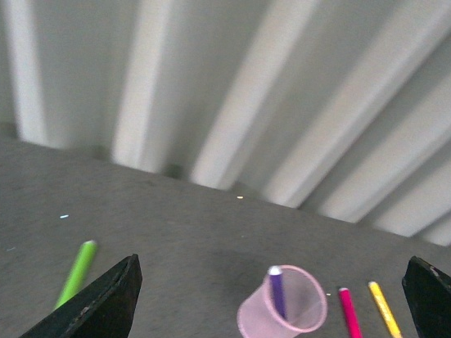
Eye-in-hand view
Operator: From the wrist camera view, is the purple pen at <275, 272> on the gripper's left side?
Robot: No
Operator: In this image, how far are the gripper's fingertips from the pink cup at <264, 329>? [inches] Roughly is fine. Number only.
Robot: 14
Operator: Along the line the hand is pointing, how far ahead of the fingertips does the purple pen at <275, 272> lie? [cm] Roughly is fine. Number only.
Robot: 23
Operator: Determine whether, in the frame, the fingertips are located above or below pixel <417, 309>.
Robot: Above
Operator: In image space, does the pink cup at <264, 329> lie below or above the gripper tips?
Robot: Below
